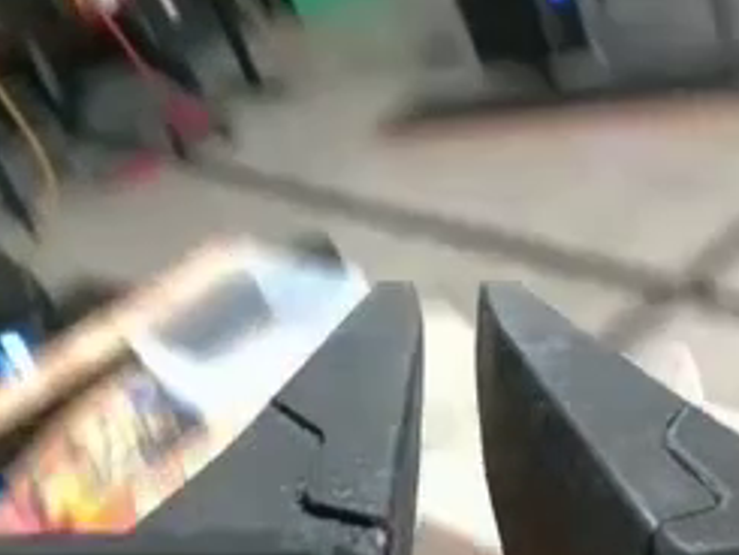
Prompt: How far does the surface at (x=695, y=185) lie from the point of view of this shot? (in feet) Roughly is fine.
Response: 8 ft

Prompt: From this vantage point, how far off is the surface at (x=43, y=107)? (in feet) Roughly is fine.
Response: 14 ft

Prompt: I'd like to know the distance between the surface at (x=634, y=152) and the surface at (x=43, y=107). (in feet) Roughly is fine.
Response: 9 ft

